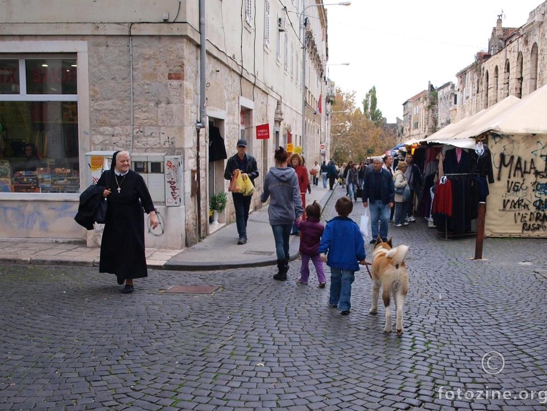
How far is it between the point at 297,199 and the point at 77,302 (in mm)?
3315

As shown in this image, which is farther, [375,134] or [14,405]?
[375,134]

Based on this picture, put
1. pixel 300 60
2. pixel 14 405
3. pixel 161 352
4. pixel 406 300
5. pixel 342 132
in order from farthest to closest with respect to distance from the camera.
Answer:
pixel 342 132
pixel 300 60
pixel 406 300
pixel 161 352
pixel 14 405

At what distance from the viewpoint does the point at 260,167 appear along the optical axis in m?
17.6

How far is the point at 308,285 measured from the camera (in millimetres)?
7754

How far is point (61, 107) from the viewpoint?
1022cm

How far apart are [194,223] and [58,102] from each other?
333cm

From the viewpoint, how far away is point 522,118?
12331mm

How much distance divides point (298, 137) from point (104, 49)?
2147 cm

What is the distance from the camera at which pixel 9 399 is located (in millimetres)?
4007

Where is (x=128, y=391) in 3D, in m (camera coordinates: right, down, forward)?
(-1.08, 1.39, 4.14)

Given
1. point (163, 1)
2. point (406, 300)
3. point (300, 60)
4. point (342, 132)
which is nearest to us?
point (406, 300)

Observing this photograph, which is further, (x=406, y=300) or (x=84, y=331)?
(x=406, y=300)

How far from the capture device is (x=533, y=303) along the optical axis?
683cm

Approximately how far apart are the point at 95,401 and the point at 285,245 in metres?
4.60

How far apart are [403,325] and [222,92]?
807cm

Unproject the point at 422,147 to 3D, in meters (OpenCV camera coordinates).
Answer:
(4.59, -1.80, 17.11)

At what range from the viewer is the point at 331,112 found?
2729 inches

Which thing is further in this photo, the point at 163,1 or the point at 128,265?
the point at 163,1

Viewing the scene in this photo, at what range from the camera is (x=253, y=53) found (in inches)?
619

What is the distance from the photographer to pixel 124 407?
387 centimetres

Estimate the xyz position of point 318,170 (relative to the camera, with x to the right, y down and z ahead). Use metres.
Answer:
(2.90, -2.23, 35.66)

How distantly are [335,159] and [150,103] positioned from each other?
63294 mm
